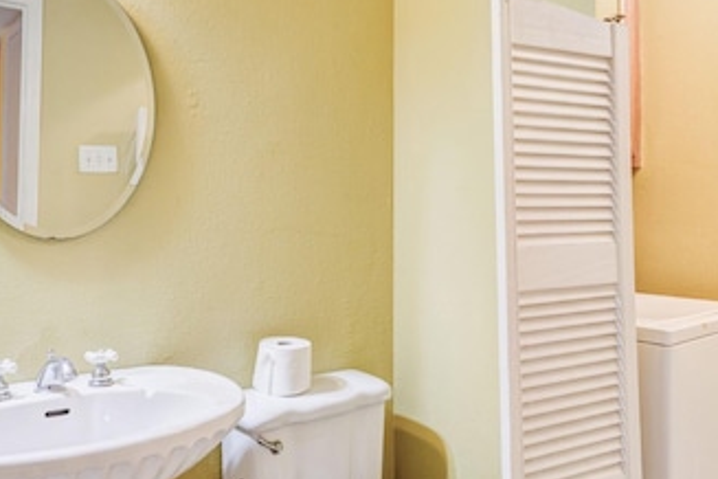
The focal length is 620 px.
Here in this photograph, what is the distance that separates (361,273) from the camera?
199 cm

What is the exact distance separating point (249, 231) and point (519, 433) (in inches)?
35.0

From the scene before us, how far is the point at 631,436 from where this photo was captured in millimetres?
1391

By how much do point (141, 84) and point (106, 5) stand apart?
20cm

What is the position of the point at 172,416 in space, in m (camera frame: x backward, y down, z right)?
(-1.36, 0.37, -0.40)

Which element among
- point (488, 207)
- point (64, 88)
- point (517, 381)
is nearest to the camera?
point (517, 381)

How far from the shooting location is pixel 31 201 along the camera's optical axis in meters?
1.39

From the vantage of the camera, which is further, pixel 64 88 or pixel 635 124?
pixel 635 124

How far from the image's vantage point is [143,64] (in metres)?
1.51

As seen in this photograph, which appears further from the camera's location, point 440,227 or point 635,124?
point 635,124

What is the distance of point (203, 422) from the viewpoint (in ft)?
3.69

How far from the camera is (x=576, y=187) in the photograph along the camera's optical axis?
1294 millimetres

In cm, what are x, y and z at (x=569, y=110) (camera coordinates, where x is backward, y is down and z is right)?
(-128, -27, 44)

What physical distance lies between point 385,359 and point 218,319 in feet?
2.03

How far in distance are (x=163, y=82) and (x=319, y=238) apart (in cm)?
64

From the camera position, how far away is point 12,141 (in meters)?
1.37

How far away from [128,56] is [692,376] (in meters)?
1.66

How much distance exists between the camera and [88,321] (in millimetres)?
1477

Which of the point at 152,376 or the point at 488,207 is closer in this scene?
the point at 152,376

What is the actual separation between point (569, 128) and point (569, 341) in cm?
44

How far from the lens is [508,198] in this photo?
1.19m

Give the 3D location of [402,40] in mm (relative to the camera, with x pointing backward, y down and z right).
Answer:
(-2000, -659, 144)

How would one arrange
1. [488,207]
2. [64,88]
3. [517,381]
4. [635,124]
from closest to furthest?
[517,381] → [64,88] → [488,207] → [635,124]
